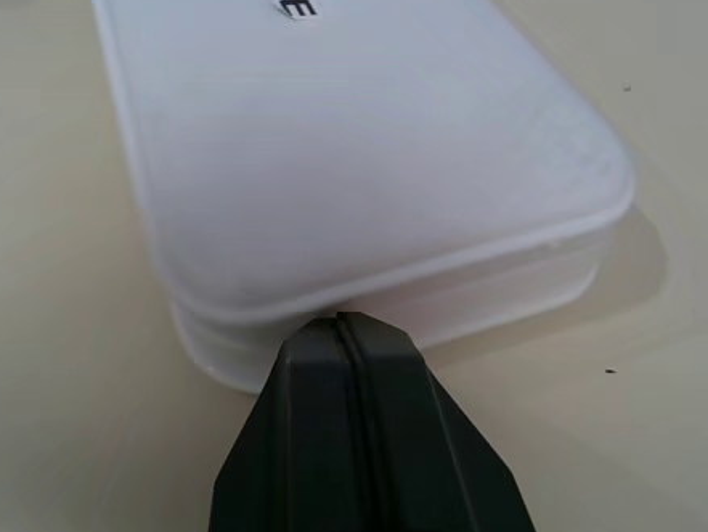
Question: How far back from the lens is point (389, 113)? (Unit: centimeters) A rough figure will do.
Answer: 11cm

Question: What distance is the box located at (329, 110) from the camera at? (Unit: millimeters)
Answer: 106mm

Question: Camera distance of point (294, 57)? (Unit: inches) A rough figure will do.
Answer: 5in

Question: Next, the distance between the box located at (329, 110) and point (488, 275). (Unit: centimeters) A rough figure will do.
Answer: 4cm

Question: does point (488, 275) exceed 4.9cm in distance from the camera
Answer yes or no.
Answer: Yes

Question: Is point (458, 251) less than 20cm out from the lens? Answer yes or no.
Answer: Yes

